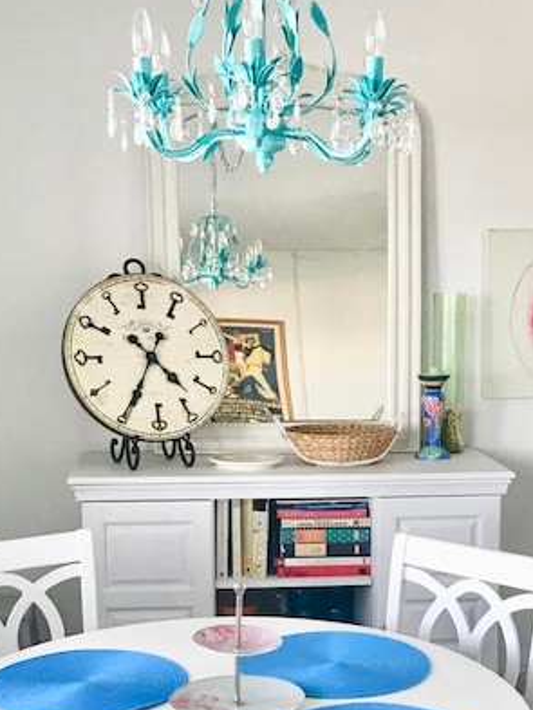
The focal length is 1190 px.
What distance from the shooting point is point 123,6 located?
3723 millimetres

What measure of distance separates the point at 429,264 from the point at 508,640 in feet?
5.32

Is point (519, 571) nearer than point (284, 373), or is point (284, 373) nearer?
point (519, 571)

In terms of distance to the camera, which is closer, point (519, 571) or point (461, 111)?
point (519, 571)

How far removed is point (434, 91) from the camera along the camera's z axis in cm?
379

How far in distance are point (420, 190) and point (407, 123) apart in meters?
1.87

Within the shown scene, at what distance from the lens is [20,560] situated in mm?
2689

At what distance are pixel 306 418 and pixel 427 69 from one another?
1.14 metres

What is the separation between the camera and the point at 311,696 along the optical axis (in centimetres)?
210

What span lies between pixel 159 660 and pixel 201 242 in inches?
66.0

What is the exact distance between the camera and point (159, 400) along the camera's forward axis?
3.51m

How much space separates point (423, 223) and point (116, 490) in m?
1.29

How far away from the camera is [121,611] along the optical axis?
337 centimetres

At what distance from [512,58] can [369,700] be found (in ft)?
7.81

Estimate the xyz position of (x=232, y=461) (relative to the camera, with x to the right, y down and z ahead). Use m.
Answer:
(-0.10, 0.32, 3.53)

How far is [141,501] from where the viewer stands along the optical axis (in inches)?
133

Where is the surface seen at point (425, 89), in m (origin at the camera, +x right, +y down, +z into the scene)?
(0.49, -0.81, 3.78)

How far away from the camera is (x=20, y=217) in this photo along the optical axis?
3731 millimetres

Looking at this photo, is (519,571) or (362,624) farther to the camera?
(362,624)

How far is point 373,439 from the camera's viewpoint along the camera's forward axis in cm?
348

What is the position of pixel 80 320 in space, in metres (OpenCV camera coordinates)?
(-0.54, -0.09, 3.51)
